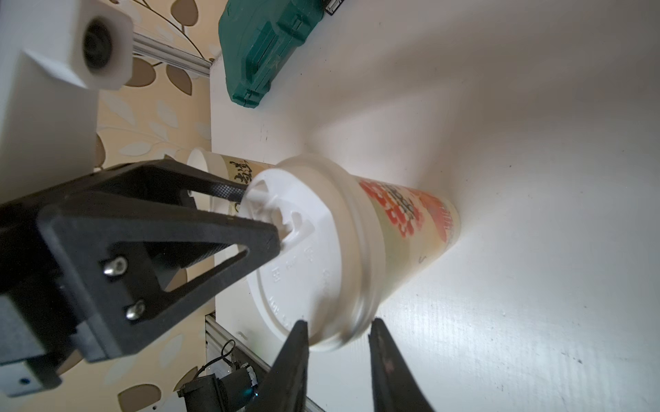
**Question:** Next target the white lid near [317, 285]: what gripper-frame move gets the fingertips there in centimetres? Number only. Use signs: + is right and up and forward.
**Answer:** [-0.9, +1.0, +1.4]

